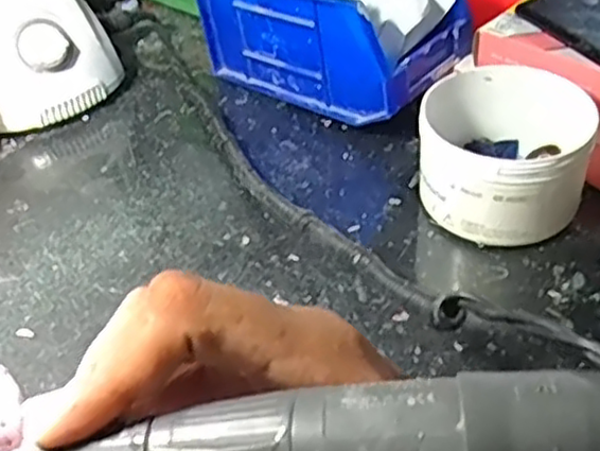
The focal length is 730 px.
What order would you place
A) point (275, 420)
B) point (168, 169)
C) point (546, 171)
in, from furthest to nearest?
point (168, 169)
point (546, 171)
point (275, 420)

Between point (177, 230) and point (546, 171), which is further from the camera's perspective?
point (177, 230)

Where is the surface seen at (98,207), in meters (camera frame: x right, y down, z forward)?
(-0.123, -0.011, 0.451)

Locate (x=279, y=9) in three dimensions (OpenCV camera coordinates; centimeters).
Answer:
(-1.3, -13.8, 46.4)

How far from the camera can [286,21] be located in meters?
0.468

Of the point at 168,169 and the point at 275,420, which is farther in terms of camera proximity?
the point at 168,169

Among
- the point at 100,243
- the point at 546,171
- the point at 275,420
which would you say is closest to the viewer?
the point at 275,420

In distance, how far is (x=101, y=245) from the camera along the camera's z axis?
426mm

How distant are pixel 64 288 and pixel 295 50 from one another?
20.9 cm

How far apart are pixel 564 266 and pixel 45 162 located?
0.333m

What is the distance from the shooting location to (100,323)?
1.250 ft

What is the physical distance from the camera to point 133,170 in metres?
0.477

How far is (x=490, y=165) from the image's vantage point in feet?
1.176

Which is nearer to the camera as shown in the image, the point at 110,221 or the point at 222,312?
the point at 222,312

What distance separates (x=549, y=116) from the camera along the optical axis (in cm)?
41.8

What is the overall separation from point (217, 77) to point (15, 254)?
0.666 ft

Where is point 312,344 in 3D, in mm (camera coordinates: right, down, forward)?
(3, 31, 190)

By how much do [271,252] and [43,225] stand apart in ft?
0.467

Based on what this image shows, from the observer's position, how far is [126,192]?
46.0 cm

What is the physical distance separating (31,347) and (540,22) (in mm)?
348

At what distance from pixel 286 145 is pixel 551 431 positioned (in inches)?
13.59

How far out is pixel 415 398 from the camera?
0.556 feet

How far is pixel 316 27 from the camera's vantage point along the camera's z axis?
1.479 feet
